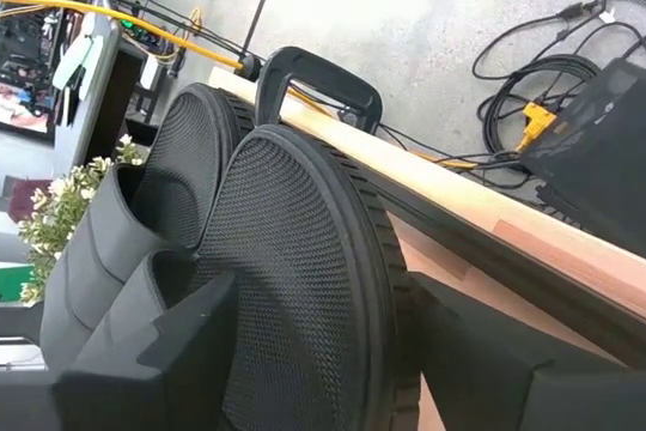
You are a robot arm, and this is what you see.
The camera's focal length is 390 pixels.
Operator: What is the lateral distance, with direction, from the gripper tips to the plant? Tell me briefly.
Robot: Roughly 7.8 inches to the left.
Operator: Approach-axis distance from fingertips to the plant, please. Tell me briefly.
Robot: Roughly 8.0 inches.
